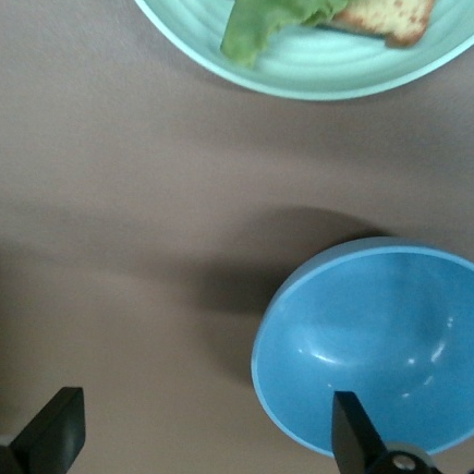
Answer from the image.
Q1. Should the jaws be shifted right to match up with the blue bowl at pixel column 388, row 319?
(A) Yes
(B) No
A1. (A)

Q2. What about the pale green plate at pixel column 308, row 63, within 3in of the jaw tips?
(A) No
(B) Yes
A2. (A)

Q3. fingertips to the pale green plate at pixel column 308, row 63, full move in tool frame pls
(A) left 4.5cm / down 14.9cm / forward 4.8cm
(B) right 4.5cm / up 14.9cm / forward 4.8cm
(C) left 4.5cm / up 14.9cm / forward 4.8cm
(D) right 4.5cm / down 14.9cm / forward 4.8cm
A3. (B)

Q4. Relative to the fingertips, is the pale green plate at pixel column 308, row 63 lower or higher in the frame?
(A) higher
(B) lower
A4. (A)

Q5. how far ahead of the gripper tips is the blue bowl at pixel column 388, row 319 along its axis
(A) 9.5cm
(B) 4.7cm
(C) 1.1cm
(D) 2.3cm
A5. (A)

